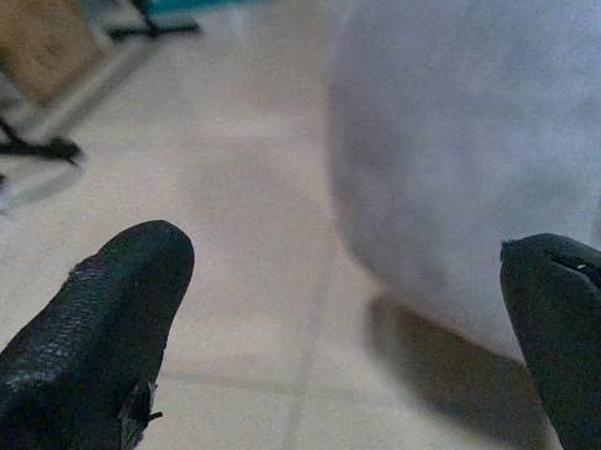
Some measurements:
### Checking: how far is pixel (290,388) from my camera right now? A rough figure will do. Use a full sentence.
Seen from the camera, pixel (290,388) lies at a depth of 69 cm.

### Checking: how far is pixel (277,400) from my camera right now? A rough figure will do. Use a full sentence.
Seen from the camera, pixel (277,400) lies at a depth of 68 cm.

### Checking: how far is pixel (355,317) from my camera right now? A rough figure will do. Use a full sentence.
Seen from the camera, pixel (355,317) lies at a depth of 75 cm.

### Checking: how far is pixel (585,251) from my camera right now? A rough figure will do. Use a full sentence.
Seen from the camera, pixel (585,251) lies at a depth of 8 cm.

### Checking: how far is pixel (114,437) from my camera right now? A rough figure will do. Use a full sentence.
Seen from the camera, pixel (114,437) lies at a depth of 7 cm.

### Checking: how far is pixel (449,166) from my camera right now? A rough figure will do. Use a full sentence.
Seen from the camera, pixel (449,166) lies at a depth of 38 cm.

